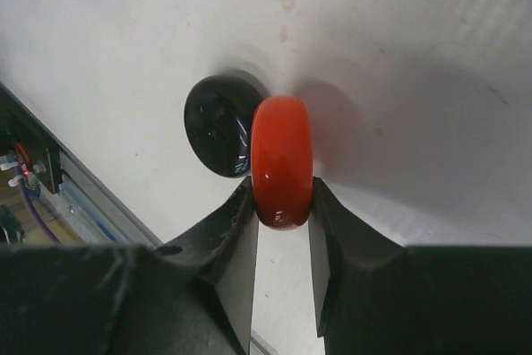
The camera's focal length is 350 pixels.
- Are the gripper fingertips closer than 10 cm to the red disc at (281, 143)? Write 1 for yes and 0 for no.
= 1
